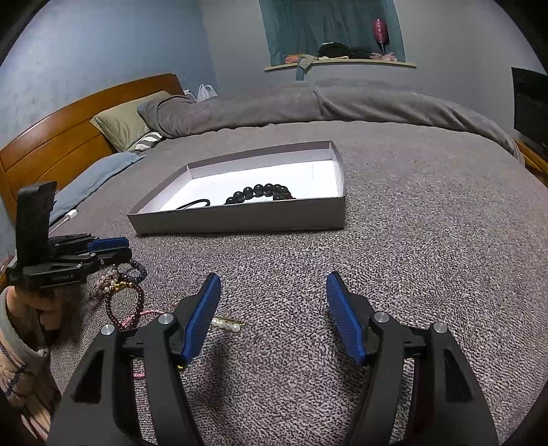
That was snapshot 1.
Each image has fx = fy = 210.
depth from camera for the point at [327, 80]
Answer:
Its depth is about 40.3 inches.
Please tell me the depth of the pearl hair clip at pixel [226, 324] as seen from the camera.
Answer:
Estimated at 5.3 inches.
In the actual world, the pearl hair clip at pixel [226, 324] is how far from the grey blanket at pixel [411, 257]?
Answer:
Estimated: 6.0 inches.
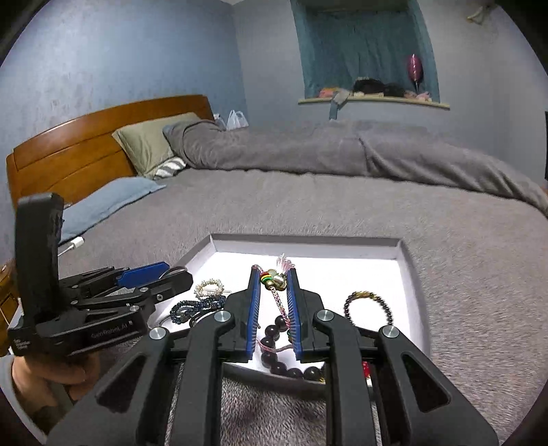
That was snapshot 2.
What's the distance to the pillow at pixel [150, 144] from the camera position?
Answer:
It's 41.1 inches away.
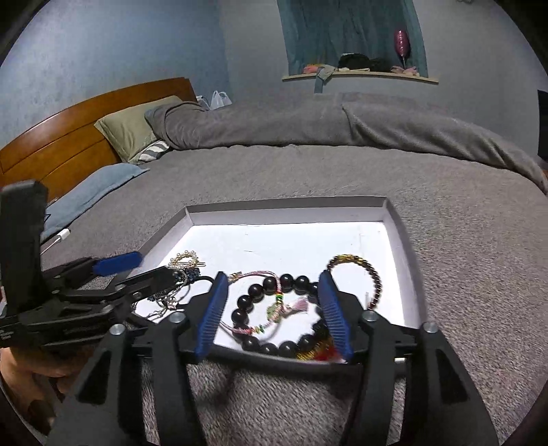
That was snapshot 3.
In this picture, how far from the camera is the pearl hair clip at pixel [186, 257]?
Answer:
I'd estimate 10.2 inches.
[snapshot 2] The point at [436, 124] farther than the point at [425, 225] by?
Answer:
Depth difference is 43.8 inches.
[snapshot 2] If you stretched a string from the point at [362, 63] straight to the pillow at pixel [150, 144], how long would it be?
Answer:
The distance is about 98.9 inches.
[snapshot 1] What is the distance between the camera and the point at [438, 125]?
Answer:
18.0 inches from the camera.
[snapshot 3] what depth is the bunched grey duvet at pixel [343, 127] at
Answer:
Maybe 22.0 inches.
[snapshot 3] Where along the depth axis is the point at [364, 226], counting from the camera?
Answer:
Depth: 9.5 inches.
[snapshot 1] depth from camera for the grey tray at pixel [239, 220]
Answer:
Maybe 8.5 inches.
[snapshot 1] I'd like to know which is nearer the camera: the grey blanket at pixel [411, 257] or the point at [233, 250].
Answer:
The grey blanket at pixel [411, 257], I think.
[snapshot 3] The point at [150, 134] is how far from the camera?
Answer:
It's roughly 39.8 inches from the lens.
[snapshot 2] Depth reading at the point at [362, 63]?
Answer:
Its depth is about 72.7 inches.
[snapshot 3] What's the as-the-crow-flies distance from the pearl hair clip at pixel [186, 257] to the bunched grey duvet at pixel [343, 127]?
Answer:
Approximately 21.7 inches.
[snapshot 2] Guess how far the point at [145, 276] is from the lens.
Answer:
Around 7.2 inches.
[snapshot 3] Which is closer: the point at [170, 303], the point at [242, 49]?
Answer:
The point at [170, 303] is nearer the lens.
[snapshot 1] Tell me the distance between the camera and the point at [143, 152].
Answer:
It's 38.5 inches away.
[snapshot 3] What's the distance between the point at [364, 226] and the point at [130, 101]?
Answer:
Best guess: 63.8 inches.
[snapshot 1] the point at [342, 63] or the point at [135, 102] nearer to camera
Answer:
Going with the point at [135, 102].
